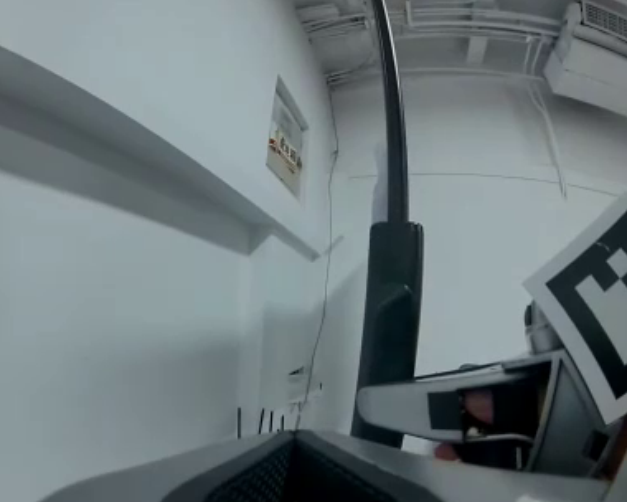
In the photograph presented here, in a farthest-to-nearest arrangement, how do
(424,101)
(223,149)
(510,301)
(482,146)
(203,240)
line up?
(424,101), (482,146), (510,301), (203,240), (223,149)

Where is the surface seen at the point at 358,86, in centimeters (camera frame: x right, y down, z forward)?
(42.3, -154.2, 222.4)

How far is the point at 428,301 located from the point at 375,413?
67.68 inches

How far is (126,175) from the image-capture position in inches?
23.72

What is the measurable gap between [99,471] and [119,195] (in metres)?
0.772

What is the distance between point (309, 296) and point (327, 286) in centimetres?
17.4

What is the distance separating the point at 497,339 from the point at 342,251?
127.2cm

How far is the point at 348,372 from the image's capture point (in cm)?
158.8

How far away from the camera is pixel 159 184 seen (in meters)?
0.718

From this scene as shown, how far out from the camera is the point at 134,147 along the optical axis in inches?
22.63

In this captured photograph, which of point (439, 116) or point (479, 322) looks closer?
point (479, 322)

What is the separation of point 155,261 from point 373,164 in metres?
1.767

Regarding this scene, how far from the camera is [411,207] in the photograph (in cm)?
186.1

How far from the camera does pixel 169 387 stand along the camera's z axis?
2.197 ft

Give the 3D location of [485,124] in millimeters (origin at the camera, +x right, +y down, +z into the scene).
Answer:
(1423, -1120, 1865)

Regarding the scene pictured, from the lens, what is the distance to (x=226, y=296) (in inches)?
40.73

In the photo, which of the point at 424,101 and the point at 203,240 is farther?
the point at 424,101

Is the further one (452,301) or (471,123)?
(471,123)

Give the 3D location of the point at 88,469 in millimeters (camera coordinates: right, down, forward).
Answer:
(-595, 529, 334)

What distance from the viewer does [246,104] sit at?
3.084 ft

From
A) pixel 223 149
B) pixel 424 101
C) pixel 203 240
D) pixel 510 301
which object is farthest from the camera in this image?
pixel 424 101

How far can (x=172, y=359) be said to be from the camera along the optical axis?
2.320 feet

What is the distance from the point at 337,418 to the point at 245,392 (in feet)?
2.854
